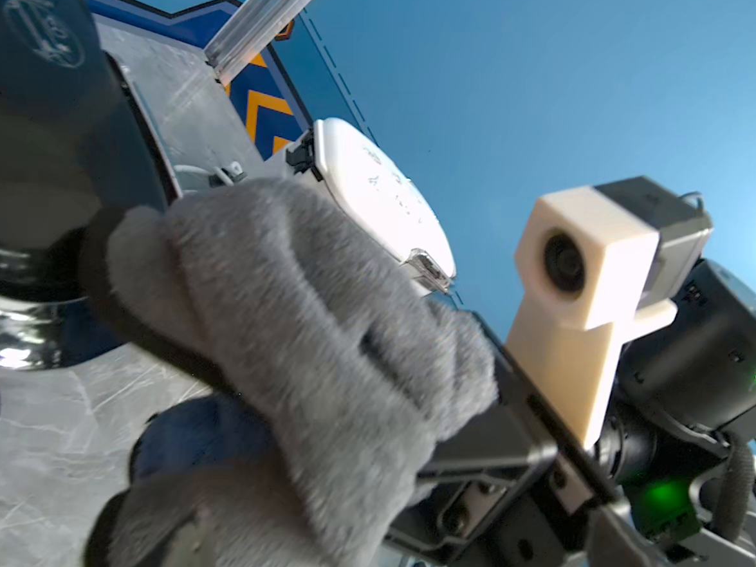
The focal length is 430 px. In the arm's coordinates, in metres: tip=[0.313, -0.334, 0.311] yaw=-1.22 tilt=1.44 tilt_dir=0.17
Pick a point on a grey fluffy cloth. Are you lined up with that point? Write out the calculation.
Grey fluffy cloth: at (245, 285)
Where the gripper would land if it went straight down: (351, 552)
Gap right in the picture ~ -0.050 m
Gap up in the picture ~ 0.038 m
Picture right, in the arm's axes = (cos(yaw), sin(yaw)) = (cos(-1.22), sin(-1.22)) = (0.344, -0.939)
Picture up, in the arm's axes = (-sin(yaw), cos(yaw)) = (0.939, 0.344)
Move = gap right * picture right + gap up * picture up = -0.050 * (0.344, -0.939) + 0.038 * (0.939, 0.344) = (0.018, 0.060) m
Target = tip + move = (0.313, -0.334) + (0.018, 0.060) = (0.331, -0.274) m
Length of the move = sqrt(0.018**2 + 0.060**2) = 0.063 m
Lined up (within 0.02 m)? 0.063 >= 0.02, so no
